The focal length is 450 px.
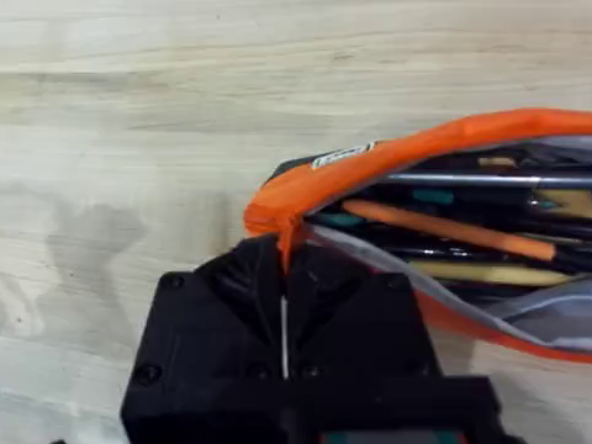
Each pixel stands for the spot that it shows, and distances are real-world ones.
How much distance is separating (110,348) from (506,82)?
34.4cm

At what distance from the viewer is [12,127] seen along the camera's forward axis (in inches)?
15.07

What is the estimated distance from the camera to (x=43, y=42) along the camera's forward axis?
1.232 ft

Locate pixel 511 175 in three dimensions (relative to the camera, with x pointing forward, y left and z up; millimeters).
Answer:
(249, -117, 25)

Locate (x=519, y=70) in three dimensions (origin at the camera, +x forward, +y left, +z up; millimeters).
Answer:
(284, -139, 94)

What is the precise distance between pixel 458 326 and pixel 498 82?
0.156 m

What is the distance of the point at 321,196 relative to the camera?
8.76 inches

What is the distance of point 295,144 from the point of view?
0.319 meters

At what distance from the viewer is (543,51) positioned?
0.281m

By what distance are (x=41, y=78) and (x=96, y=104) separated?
63mm

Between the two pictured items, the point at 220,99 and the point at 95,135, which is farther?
the point at 95,135

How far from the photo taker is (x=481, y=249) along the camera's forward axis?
0.257 metres

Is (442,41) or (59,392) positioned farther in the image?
(59,392)

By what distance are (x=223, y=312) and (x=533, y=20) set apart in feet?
0.894

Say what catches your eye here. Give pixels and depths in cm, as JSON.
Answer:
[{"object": "bag", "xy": [472, 234], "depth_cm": 25.0}]

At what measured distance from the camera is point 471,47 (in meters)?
0.291

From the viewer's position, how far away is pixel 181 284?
5.55 inches
